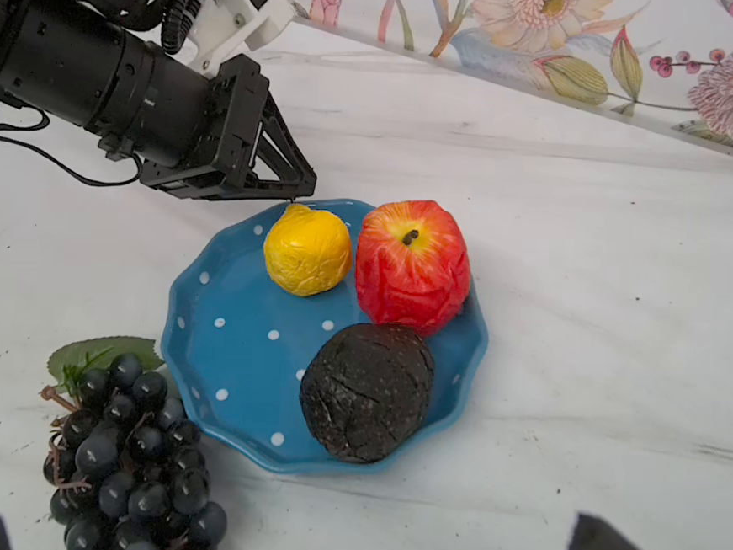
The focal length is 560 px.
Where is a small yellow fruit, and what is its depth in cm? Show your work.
Location: (309, 240)
Edges: (284, 288), (333, 214)
Size in pixels = sqrt((333 - 284)^2 + (288 - 214)^2) = 89 px
Physical size ≈ 5.4 cm
Depth = focal length * physical size / size in pixels = 560 * 5.4 / 89 = 34.0 cm
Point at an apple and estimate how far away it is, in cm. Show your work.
Location: (410, 243)
Edges: (355, 268), (470, 268)
Size in pixels = 470 - 355 = 115 px
Physical size ≈ 6.4 cm
Depth = focal length * physical size / size in pixels = 560 * 6.4 / 115 = 31.2 cm
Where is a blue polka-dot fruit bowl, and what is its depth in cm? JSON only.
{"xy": [241, 338], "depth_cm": 36.2}
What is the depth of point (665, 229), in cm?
40.7
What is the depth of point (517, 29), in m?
0.56
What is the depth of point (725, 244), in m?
0.39
